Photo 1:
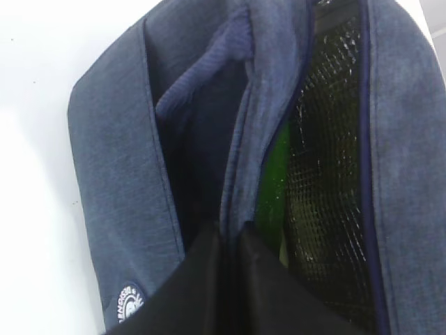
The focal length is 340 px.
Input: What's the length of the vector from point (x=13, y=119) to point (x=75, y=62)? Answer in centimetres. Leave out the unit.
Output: 6.2
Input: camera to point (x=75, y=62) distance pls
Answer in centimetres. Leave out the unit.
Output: 25.8
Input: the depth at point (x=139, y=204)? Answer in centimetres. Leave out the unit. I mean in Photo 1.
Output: 14.2
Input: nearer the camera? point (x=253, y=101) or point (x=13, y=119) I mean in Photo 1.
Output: point (x=253, y=101)
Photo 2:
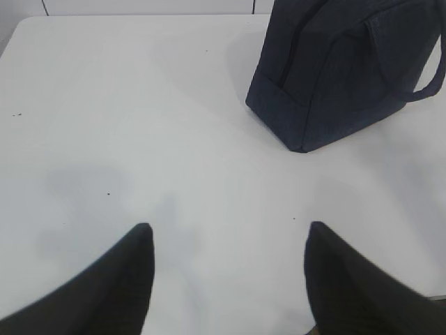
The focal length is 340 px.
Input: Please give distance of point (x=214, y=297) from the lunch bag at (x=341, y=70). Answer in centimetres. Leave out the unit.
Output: 27.5
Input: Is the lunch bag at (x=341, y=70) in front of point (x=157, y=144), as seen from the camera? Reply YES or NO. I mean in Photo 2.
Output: YES
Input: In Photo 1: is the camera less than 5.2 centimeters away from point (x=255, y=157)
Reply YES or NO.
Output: NO
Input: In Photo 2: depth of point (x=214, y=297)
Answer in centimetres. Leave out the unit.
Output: 34.2
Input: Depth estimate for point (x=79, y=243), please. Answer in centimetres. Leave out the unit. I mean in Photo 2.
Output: 37.1
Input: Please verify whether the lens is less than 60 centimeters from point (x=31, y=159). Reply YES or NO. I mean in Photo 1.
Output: YES
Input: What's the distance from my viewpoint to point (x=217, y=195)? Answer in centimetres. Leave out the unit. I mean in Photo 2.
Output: 41.9
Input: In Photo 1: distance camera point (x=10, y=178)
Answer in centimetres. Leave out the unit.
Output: 21.9
